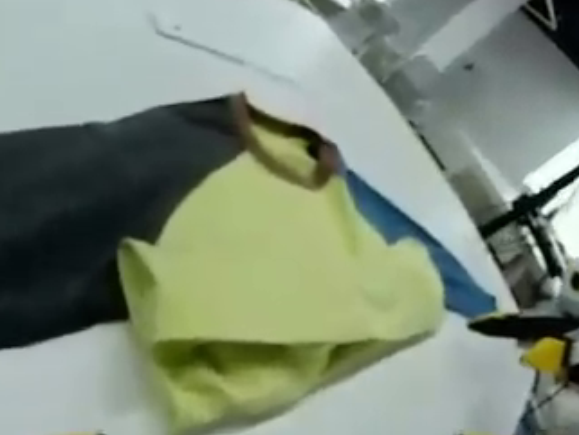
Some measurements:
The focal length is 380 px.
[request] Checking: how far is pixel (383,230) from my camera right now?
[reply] 42.1 centimeters
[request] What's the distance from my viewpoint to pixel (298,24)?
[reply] 87.2 centimeters
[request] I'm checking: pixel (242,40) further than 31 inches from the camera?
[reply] no
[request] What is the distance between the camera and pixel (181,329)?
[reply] 14.1 centimeters
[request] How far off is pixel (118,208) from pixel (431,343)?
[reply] 32.6 centimeters
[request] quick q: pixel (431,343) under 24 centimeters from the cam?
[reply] no
